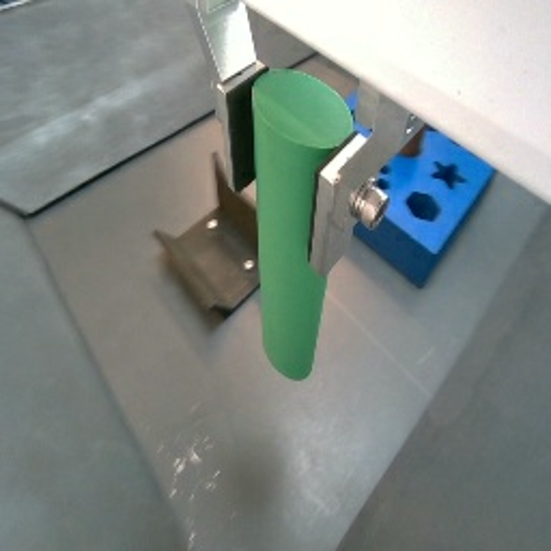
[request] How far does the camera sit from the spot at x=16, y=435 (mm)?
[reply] About 261 mm.
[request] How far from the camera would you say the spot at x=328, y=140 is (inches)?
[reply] About 4.5 in.
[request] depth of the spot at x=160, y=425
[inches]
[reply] About 13.3 in.
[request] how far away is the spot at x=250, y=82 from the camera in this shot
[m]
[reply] About 0.129 m.
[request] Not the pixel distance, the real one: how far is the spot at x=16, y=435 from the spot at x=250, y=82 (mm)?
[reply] About 276 mm.
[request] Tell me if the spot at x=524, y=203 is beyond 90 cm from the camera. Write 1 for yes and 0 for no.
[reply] 0
